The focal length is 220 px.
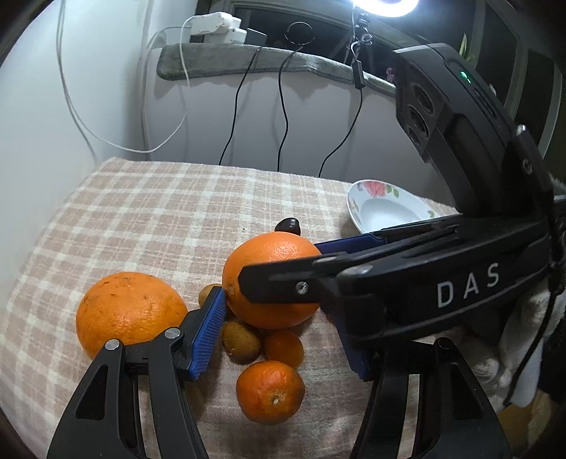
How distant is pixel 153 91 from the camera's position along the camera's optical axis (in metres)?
0.334

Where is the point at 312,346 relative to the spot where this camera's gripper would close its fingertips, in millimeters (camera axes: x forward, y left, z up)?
(12, -25, -47)

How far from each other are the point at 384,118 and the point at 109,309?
0.565 metres

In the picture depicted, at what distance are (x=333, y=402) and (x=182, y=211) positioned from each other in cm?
22.5

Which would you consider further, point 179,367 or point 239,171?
point 239,171

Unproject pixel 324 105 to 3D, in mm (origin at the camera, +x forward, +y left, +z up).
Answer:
(400, -98, 277)

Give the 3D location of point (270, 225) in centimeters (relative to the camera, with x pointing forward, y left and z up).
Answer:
(23.0, 0.8, 1.0)

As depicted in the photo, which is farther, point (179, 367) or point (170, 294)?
point (170, 294)

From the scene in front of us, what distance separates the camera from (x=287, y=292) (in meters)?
0.083

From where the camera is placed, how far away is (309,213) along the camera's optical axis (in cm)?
25.6

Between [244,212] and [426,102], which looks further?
[244,212]

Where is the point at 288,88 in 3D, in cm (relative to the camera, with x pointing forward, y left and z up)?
(37.1, -1.9, 29.9)

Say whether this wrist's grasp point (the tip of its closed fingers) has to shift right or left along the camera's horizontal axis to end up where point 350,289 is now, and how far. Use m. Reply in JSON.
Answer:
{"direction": "right", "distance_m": 0.016}

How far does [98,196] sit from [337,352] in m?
0.317

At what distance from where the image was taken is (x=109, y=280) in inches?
3.72

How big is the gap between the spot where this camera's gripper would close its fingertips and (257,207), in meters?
0.133

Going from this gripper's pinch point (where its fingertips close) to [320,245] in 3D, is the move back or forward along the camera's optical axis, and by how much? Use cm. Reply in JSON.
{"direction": "forward", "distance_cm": 2.8}

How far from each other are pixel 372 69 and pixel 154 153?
1.901ft

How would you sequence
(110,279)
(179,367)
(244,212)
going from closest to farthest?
(179,367), (110,279), (244,212)

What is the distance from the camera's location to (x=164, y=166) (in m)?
0.274

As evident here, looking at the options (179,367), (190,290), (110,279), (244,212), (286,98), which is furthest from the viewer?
(286,98)

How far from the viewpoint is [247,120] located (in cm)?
41.9

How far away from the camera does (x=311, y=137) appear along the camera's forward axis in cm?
45.5

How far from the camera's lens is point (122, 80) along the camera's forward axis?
24.8 cm

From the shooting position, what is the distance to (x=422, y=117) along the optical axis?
8.0cm

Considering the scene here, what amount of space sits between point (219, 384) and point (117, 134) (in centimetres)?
43.8

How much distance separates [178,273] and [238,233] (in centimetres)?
7.1
